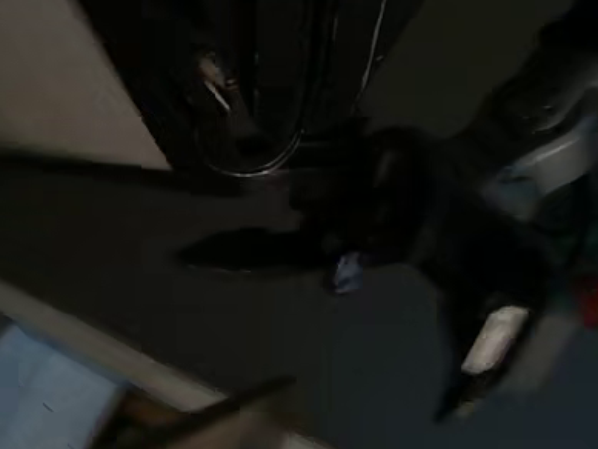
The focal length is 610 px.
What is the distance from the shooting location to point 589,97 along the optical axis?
30.7 centimetres

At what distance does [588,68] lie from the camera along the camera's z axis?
12.21 inches

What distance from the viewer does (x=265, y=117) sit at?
0.328ft

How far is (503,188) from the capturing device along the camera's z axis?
295 mm

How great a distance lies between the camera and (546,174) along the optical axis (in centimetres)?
30.6

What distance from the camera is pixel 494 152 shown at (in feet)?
0.987

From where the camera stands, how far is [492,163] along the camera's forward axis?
0.975 feet

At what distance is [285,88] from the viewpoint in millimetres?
92
